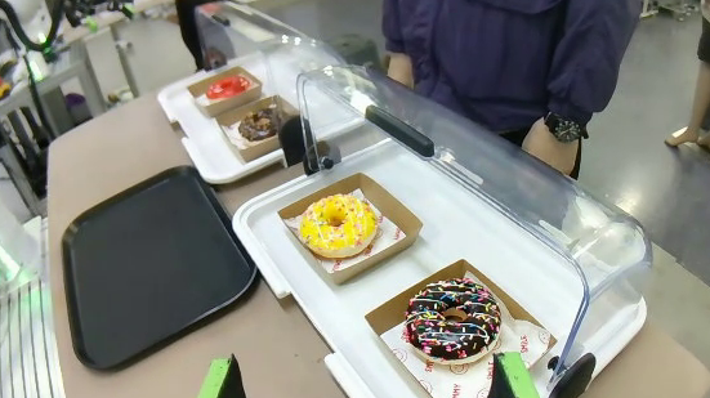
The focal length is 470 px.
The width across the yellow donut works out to nine centimetres.
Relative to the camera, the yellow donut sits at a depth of fifty-six centimetres.
